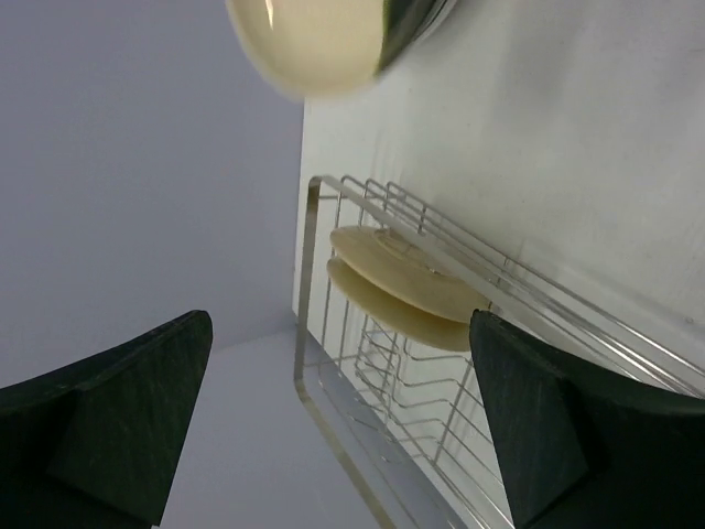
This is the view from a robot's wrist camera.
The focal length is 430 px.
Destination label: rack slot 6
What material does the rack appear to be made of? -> Metal
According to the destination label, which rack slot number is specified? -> The label specifies rack slot 6.
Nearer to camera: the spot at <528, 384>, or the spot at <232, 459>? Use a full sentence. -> Of the spot at <528, 384> and the spot at <232, 459>, nearest the camera position is the spot at <528, 384>.
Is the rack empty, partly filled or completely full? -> Partly filled
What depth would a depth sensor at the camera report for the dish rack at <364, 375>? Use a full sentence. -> The distance from the camera to the dish rack at <364, 375> is 0.618 m.
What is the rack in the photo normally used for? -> Holding and drying dishes
